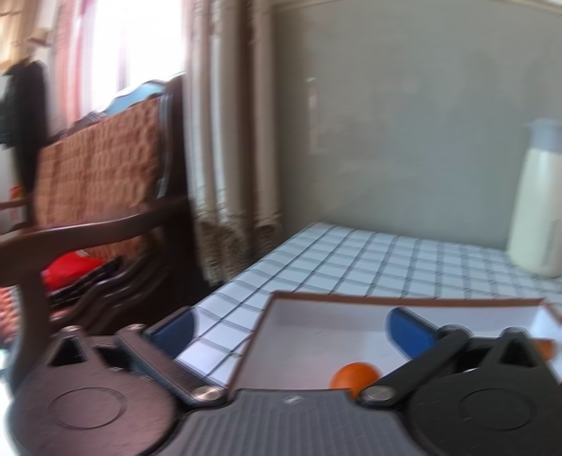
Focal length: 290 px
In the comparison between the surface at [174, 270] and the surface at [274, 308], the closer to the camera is the surface at [274, 308].
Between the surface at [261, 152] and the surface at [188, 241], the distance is 29.0 centimeters.
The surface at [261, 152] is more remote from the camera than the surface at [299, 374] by 37.2 centimeters.
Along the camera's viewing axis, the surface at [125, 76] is 109.8 centimeters out.
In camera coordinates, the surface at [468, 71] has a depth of 42.5 centimeters.
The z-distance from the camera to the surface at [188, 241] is 71.5 centimeters.
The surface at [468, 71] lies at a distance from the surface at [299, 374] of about 59.3 centimeters.
